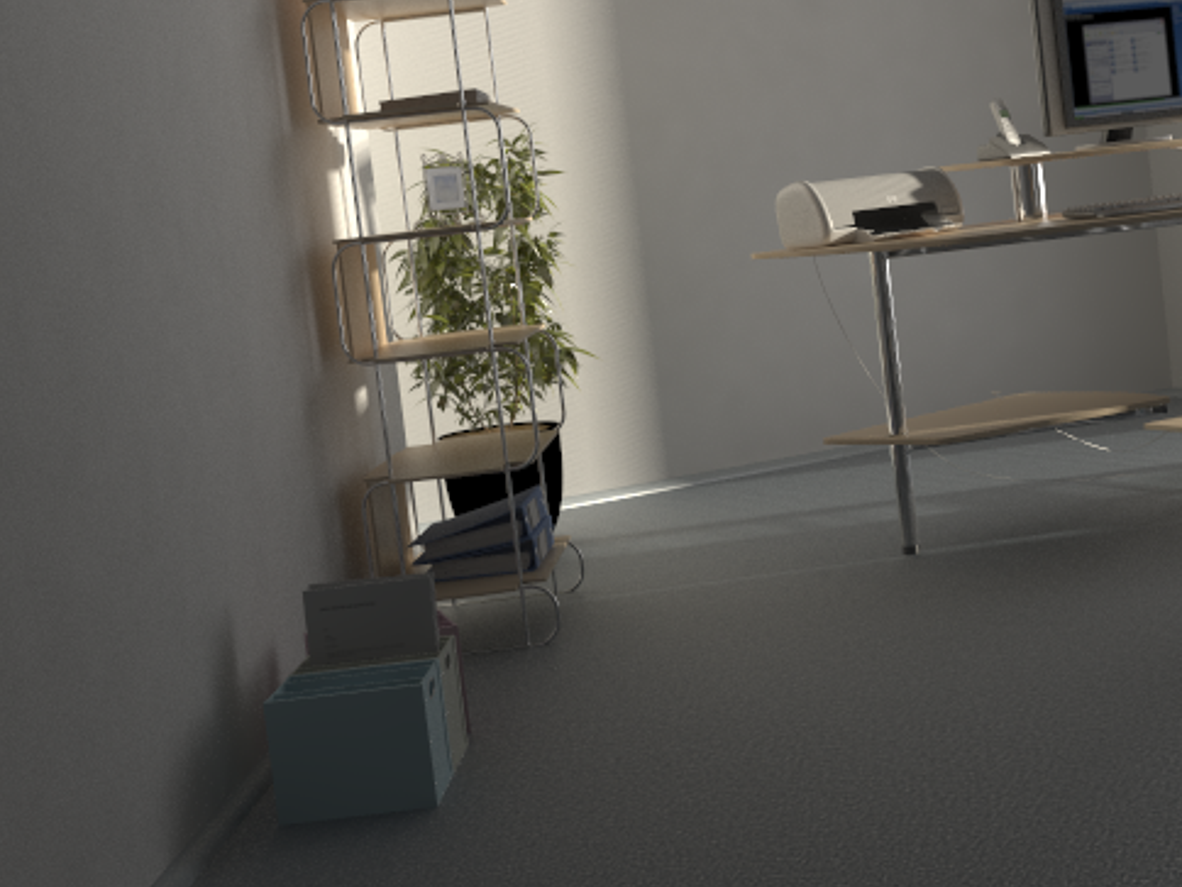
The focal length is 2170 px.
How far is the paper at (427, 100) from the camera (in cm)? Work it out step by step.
Opposite edges: (378, 108), (491, 96)
Real size ≈ 25.2 cm
Size in the image = √((491 - 378)² + (108 - 96)²) = 114 px
Distance = focal length · real size / size in the image = 2170 · 25.2 / 114 = 479.7 cm
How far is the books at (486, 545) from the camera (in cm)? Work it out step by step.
Opposite edges: (420, 560), (552, 537)
Real size ≈ 29.4 cm
Size in the image = √((552 - 420)² + (560 - 537)²) = 134 px
Distance = focal length · real size / size in the image = 2170 · 29.4 / 134 = 476.1 cm
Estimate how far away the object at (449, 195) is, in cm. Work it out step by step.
Opposite edges: (421, 196), (488, 196)
Real size ≈ 14.7 cm
Size in the image = 488 - 421 = 67 px
Distance = focal length · real size / size in the image = 2170 · 14.7 / 67 = 476.1 cm
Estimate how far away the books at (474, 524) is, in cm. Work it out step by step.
Opposite edges: (419, 561), (549, 511)
Real size ≈ 30.5 cm
Size in the image = √((549 - 419)² + (561 - 511)²) = 139 px
Distance = focal length · real size / size in the image = 2170 · 30.5 / 139 = 476.2 cm
